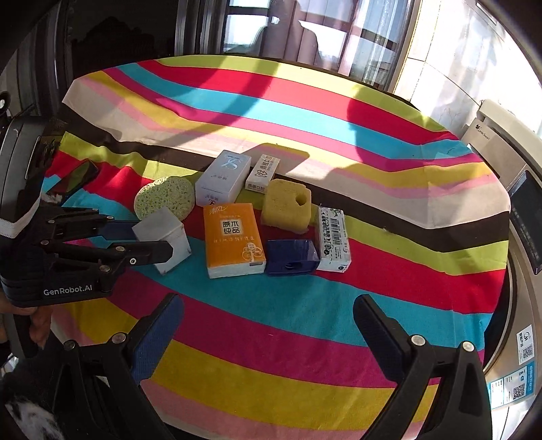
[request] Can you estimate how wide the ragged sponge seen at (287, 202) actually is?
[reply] approx. 5.1 centimetres
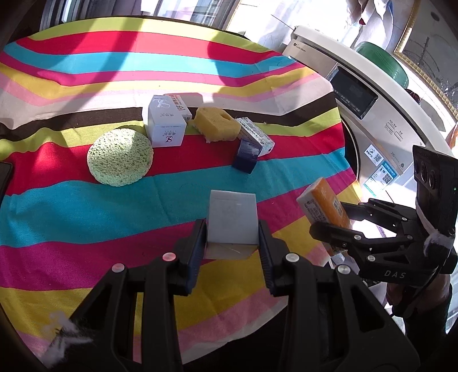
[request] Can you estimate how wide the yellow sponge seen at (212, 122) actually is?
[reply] approx. 6.9 centimetres
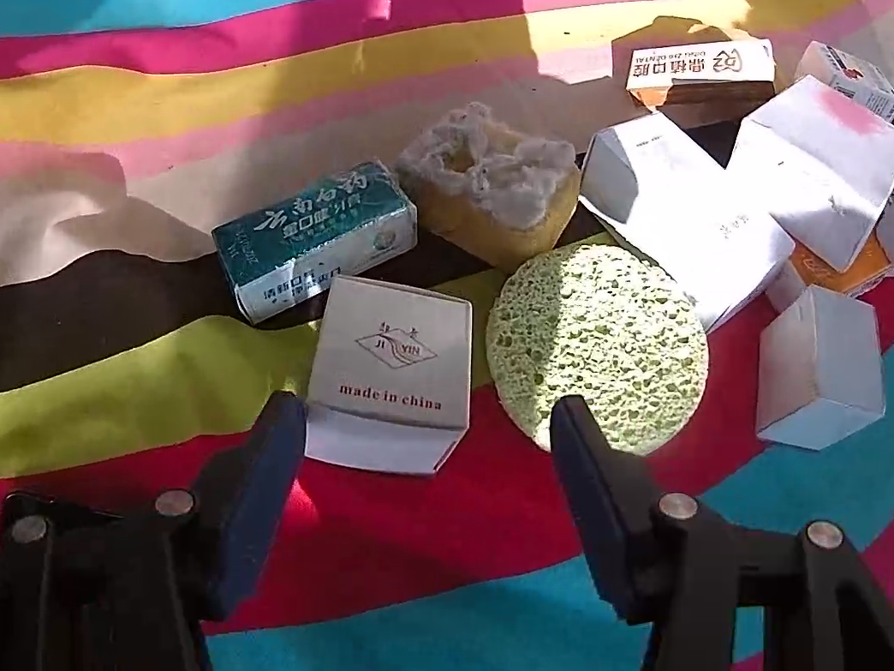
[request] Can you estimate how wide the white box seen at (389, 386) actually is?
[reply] approx. 3.8 centimetres
